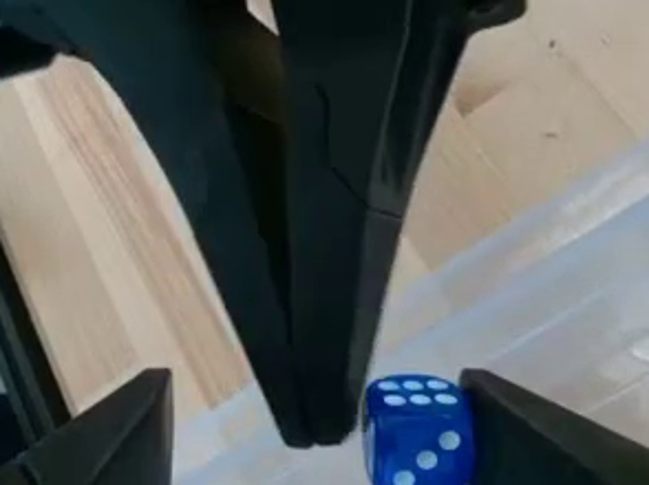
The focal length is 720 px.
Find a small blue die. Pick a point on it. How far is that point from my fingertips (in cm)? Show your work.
Where the fingertips would meet: at (327, 401), depth ≈ 10.9 cm
Small blue die: at (420, 446), depth ≈ 10.2 cm
Ahead = object depth - fingertip depth = 10.2 - 10.9 = -0.7 cm
Right of the fingertips ≈ 1.2 cm
Down from the fingertips ≈ 0.5 cm
Total distance = √(ahead² + right² + down²) = √((-0.7)² + 1.2² + 0.5²) = 1.5 cm
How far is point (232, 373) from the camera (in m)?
0.330
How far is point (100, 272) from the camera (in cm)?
37.0
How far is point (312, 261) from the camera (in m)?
0.099
